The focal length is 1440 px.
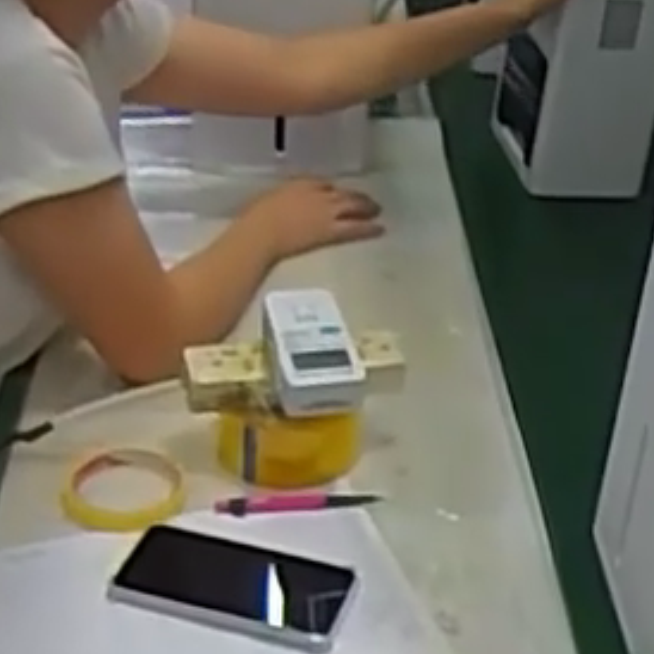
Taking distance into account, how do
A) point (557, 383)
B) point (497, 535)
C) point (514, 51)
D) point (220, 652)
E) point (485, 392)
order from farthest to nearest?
1. point (514, 51)
2. point (557, 383)
3. point (485, 392)
4. point (497, 535)
5. point (220, 652)

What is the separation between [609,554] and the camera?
1.05 m

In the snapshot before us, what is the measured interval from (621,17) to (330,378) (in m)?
0.65

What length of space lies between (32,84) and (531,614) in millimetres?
536

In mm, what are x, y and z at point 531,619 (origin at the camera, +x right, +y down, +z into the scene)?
(144, 204, 1031)

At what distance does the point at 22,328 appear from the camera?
1231 millimetres

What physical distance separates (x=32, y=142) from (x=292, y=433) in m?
0.31

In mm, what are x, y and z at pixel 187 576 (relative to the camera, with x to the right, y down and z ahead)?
(-98, 174, 1042)

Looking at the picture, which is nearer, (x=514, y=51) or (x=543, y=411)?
(x=543, y=411)

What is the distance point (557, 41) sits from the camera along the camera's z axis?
157.6 centimetres

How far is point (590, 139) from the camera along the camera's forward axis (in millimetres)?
1614

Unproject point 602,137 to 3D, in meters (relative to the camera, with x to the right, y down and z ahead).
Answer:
(0.313, -0.215, 1.607)

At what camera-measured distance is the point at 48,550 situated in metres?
1.06

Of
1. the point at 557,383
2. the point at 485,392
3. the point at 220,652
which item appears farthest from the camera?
the point at 557,383

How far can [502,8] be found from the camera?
153.5 cm

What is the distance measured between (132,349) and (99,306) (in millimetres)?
49

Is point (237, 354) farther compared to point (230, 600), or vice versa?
point (237, 354)

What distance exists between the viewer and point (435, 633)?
0.99m

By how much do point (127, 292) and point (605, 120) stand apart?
68.0 centimetres

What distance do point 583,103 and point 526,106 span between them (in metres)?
0.10

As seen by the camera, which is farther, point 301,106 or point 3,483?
point 301,106

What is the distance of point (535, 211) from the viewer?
167.1cm

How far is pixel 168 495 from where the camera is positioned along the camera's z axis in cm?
111.1
